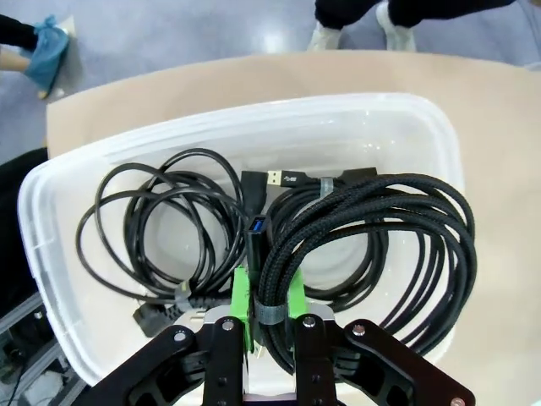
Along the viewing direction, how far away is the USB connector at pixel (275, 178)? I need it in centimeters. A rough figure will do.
about 27 cm

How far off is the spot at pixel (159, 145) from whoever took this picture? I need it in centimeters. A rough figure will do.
about 19 cm

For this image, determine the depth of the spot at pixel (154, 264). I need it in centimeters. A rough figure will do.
about 30 cm

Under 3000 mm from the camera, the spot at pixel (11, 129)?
yes

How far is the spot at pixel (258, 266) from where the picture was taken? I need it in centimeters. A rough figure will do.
about 14 cm

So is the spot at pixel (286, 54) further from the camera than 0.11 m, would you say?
yes

